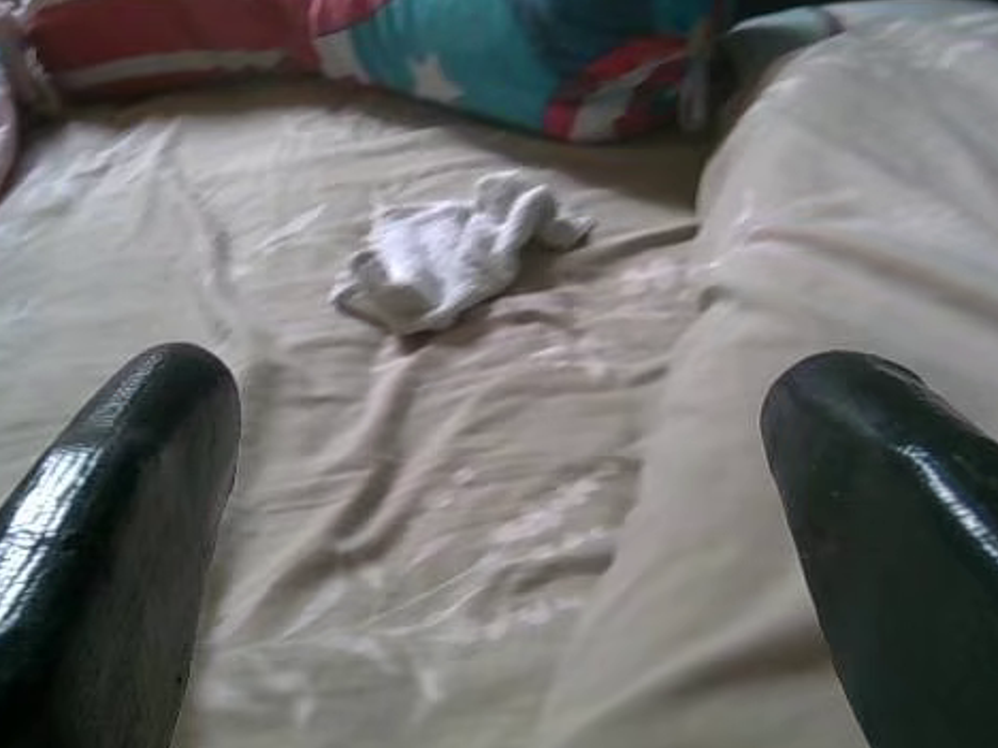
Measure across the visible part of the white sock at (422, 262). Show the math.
Actual size ~ 17.8 cm
Edge pixels: (343, 312), (548, 185)
Size in the image = sqrt((548 - 343)**2 + (312 - 185)**2) = 241 px
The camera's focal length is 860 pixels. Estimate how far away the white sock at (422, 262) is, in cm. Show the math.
Distance = focal length * actual size / size in the image = 860 * 17.8 / 241 = 63.5 cm
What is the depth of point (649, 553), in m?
0.306
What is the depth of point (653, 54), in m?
0.651
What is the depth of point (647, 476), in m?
0.361
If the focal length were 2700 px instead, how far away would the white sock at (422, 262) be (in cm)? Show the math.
Distance = focal length * actual size / size in the image = 2700 * 17.8 / 241 = 199.4 cm
